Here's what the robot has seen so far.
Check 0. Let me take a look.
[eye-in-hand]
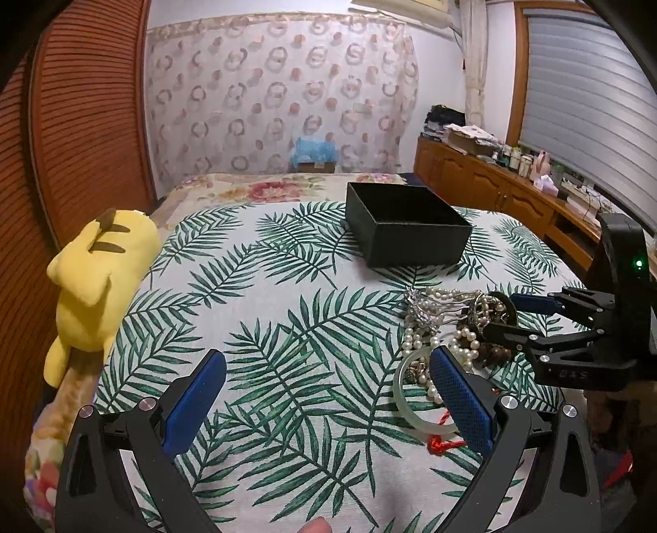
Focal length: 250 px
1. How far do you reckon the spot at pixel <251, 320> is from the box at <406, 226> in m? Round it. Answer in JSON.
{"estimate_m": 0.17}
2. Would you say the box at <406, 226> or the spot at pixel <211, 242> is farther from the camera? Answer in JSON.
{"estimate": "spot at pixel <211, 242>"}
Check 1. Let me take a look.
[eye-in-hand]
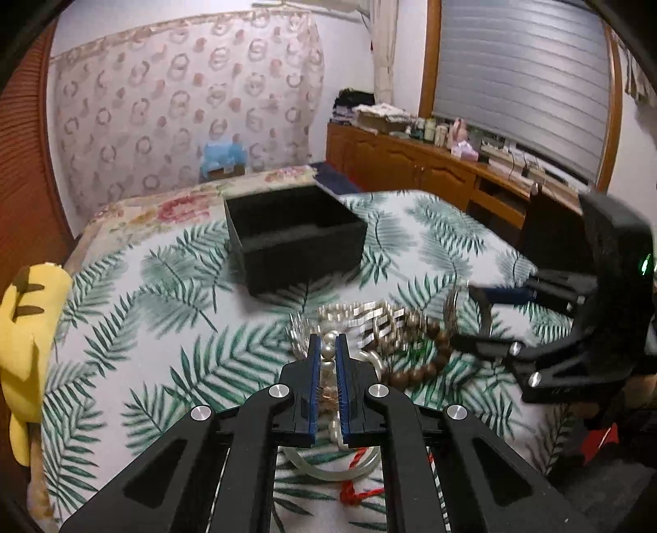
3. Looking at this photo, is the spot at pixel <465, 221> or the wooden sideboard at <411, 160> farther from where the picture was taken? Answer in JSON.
{"estimate": "wooden sideboard at <411, 160>"}
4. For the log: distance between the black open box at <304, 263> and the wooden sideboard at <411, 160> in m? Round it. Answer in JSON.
{"estimate_m": 1.51}
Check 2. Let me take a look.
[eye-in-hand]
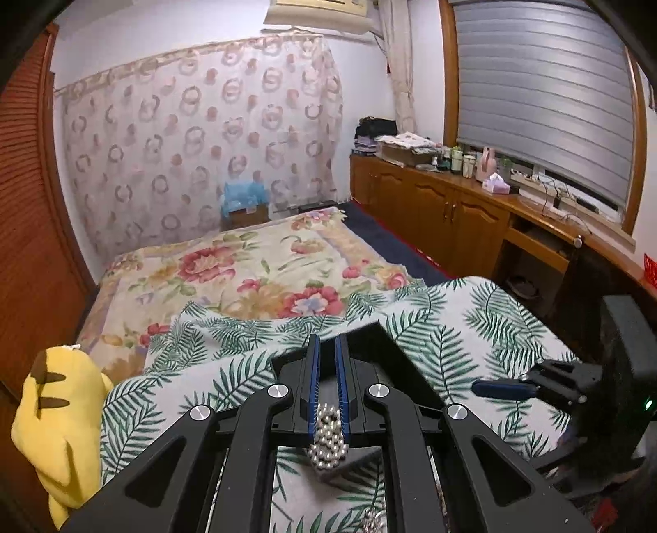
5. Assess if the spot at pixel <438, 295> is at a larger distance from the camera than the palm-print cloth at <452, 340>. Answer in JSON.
{"estimate": true}
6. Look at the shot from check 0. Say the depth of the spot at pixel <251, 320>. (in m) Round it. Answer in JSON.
{"estimate_m": 0.21}
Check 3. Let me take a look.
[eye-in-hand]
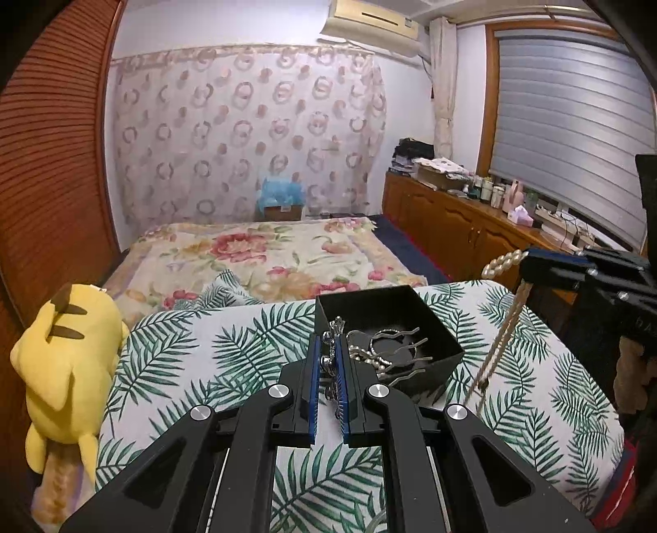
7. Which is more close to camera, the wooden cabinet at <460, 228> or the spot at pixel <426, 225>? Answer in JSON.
{"estimate": "wooden cabinet at <460, 228>"}
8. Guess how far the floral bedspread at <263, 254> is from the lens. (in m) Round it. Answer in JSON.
{"estimate_m": 1.07}
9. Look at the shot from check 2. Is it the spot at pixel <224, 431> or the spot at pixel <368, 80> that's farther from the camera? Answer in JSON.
{"estimate": "spot at pixel <368, 80>"}
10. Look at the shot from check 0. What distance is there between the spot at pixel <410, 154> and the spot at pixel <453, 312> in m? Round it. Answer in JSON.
{"estimate_m": 2.32}
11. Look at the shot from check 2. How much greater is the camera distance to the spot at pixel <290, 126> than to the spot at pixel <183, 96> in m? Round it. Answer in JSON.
{"estimate_m": 0.49}
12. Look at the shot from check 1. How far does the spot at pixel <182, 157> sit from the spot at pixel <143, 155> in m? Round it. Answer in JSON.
{"estimate_m": 0.34}
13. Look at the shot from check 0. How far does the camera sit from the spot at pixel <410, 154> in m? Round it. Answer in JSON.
{"estimate_m": 2.10}
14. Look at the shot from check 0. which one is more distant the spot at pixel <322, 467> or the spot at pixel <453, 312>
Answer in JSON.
{"estimate": "spot at pixel <453, 312>"}
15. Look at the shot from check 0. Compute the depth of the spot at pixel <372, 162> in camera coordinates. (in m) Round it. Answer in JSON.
{"estimate_m": 2.07}
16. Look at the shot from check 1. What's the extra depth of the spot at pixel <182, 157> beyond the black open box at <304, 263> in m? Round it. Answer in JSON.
{"estimate_m": 1.34}
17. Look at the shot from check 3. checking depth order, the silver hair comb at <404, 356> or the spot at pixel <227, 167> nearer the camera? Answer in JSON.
{"estimate": "silver hair comb at <404, 356>"}
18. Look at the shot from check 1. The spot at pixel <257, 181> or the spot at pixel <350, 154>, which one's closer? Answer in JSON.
{"estimate": "spot at pixel <257, 181>"}
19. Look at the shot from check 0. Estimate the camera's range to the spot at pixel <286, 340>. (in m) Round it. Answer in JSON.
{"estimate_m": 0.20}
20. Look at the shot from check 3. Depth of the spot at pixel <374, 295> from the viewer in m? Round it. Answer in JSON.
{"estimate_m": 0.31}
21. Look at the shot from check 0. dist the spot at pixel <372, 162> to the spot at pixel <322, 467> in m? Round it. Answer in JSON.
{"estimate_m": 2.30}
